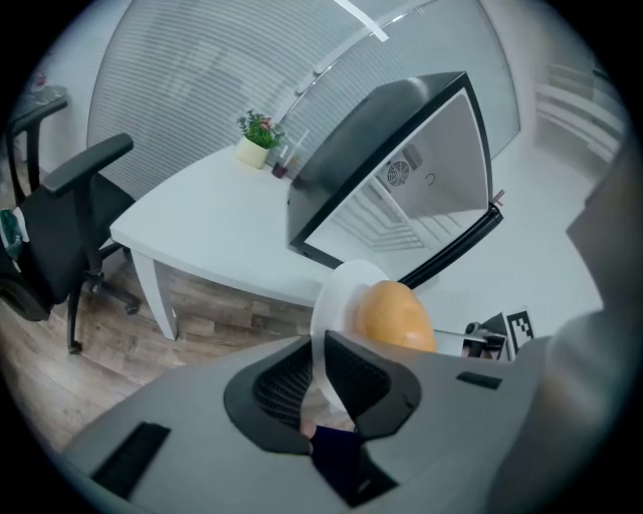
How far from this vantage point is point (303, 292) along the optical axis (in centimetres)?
28.2

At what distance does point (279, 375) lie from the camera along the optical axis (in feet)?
0.22

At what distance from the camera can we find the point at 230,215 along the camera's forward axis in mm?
270

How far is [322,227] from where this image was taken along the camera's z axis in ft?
0.92

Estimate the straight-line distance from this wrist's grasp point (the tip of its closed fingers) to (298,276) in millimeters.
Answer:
198

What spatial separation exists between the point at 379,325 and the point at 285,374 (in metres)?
0.08

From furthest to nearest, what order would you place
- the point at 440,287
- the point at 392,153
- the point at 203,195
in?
the point at 440,287 → the point at 203,195 → the point at 392,153

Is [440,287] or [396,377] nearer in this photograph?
[396,377]

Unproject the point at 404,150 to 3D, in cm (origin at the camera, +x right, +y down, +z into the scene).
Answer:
(25.0, -32.4, 36.7)

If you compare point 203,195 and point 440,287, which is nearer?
point 203,195

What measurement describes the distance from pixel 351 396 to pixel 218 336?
36.01 inches

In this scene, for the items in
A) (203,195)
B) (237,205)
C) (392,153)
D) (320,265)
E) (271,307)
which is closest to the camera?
(392,153)

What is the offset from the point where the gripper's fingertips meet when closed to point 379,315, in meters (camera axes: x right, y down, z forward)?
(0.039, -0.006, 0.004)

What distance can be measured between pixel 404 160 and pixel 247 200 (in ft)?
1.55

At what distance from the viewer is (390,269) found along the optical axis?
52.6 centimetres

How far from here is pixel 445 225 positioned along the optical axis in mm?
409

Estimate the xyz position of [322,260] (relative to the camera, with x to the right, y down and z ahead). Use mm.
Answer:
(2, 8, 376)

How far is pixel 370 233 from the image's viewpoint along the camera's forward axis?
59.1 centimetres

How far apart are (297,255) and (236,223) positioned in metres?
0.15

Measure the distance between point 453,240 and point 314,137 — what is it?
663mm

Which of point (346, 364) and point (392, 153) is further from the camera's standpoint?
point (392, 153)

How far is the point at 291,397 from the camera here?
0.240ft

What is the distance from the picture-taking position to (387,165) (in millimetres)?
397

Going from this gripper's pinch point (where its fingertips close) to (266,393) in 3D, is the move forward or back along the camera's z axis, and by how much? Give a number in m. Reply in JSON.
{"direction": "back", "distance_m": 0.057}

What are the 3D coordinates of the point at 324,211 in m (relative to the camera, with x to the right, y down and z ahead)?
(0.005, -0.080, 0.256)

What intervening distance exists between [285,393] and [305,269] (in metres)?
0.27

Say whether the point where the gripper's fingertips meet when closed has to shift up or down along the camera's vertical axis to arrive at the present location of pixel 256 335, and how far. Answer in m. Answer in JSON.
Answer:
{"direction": "down", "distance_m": 0.439}
